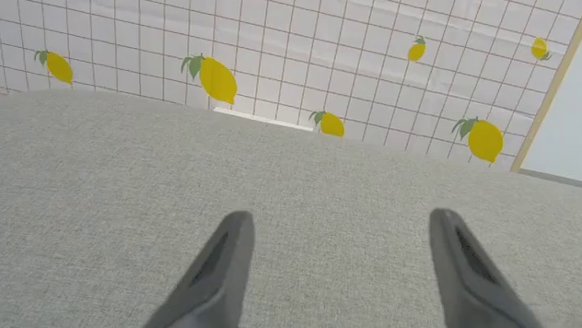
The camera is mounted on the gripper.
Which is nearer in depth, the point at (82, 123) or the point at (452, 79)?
the point at (82, 123)
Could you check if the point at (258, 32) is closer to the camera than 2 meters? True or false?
true
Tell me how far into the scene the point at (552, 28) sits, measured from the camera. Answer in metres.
0.869 meters
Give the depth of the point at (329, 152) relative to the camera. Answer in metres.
0.432 meters
